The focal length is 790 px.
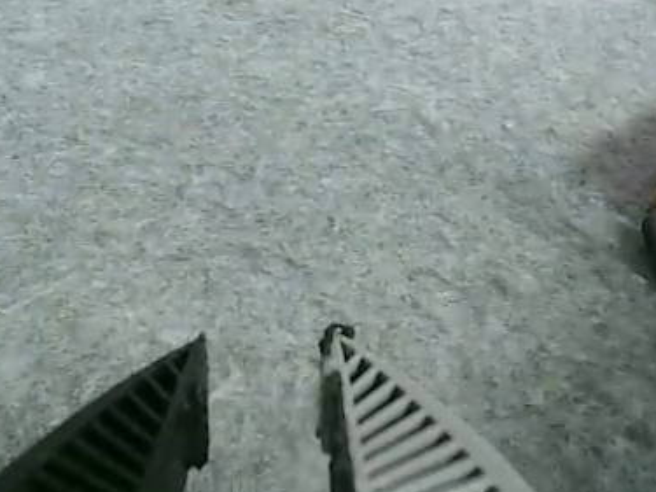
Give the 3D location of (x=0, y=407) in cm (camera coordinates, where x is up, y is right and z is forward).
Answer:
(-4.3, -8.6, 20.2)

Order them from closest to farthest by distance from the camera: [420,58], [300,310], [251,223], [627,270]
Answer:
1. [300,310]
2. [251,223]
3. [627,270]
4. [420,58]

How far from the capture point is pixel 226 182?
0.295m

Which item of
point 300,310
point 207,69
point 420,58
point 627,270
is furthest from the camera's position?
point 420,58

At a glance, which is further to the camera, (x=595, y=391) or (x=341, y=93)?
(x=341, y=93)

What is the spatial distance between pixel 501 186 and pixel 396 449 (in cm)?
24.7

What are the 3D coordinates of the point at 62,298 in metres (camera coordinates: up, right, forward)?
(-0.016, -0.081, 0.234)

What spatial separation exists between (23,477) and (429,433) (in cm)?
5.2

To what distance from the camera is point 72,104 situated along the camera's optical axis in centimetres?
30.6

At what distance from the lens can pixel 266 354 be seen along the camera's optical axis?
0.239m

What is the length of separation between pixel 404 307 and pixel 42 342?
0.388ft

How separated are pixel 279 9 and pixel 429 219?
6.29 inches

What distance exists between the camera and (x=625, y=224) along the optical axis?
1.110 feet

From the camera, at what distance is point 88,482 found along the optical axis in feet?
0.310

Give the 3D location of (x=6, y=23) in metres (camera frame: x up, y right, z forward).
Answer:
(0.098, -0.141, 0.335)

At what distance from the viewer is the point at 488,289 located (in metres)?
0.287

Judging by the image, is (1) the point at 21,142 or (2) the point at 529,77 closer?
(1) the point at 21,142

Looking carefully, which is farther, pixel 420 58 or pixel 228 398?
pixel 420 58

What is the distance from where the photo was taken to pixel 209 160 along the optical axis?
30.2cm

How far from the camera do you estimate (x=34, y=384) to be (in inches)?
8.28

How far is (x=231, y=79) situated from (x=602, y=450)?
0.210m

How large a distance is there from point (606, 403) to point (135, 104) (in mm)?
206

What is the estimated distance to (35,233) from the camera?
0.250 metres
